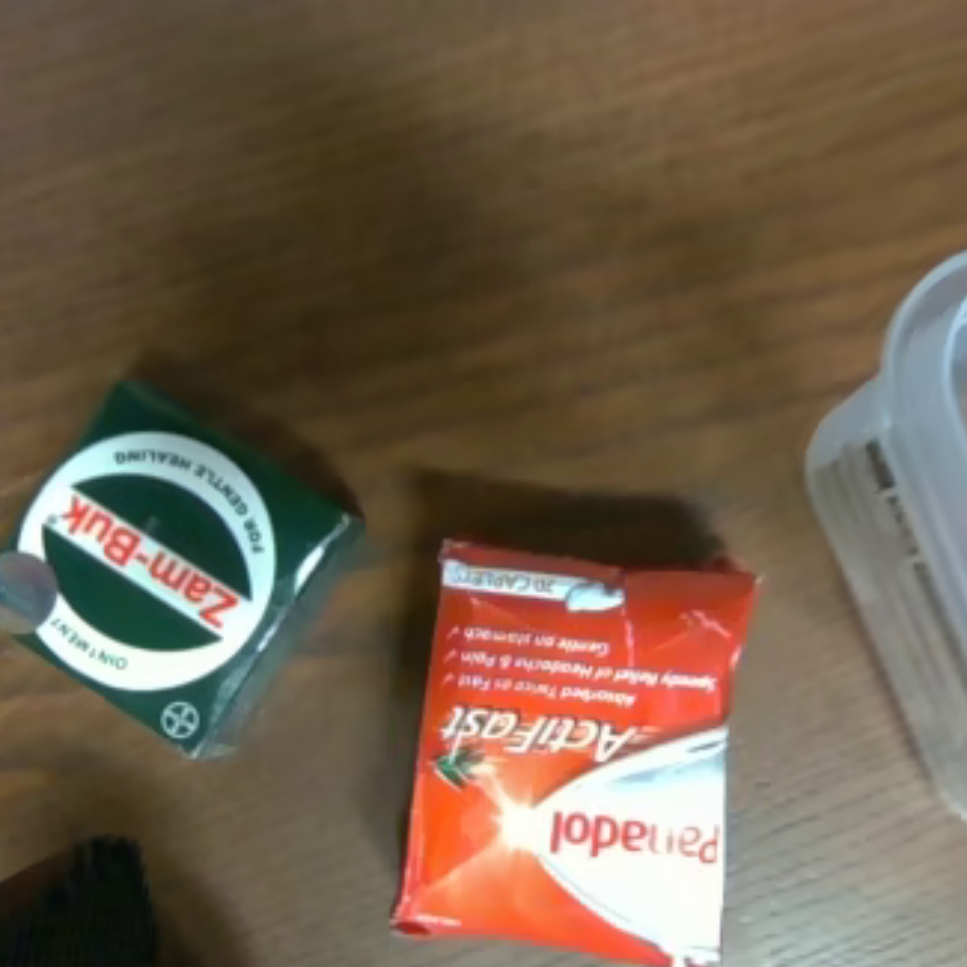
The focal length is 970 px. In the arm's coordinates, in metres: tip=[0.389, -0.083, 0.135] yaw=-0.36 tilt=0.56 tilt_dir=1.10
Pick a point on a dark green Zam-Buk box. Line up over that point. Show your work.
Dark green Zam-Buk box: at (168, 563)
Going straight down, the gripper lands at: (544, 752)
Error right in the image ≈ -0.083 m
Error up in the image ≈ 0.038 m
Image right, in the arm's axes = (cos(yaw), sin(yaw)) = (cos(-0.36), sin(-0.36)) = (0.936, -0.352)
Image up, in the arm's axes = (-sin(yaw), cos(yaw)) = (0.352, 0.936)
Move = error right × image right + error up × image up = -0.083 × (0.936, -0.352) + 0.038 × (0.352, 0.936) = (-0.064, 0.065) m
New position = tip + move = (0.389, -0.083) + (-0.064, 0.065) = (0.325, -0.018) m
Length of the move = √((-0.064)² + 0.065²) = 0.091 m
Lined up before the move (within 0.02 m)? 0.091 ≥ 0.02, so no
